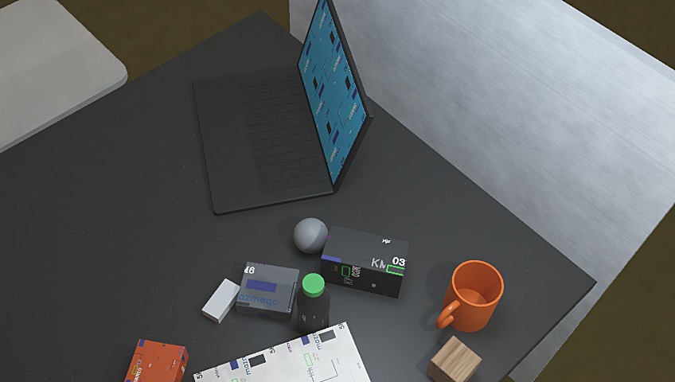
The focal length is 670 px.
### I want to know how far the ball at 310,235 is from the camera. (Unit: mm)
1048 millimetres.

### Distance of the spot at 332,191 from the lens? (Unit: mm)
The depth is 1147 millimetres.

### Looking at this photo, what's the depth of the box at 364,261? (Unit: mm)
The box at 364,261 sits about 999 millimetres away.

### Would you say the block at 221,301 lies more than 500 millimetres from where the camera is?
yes

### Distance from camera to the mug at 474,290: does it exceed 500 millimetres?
yes

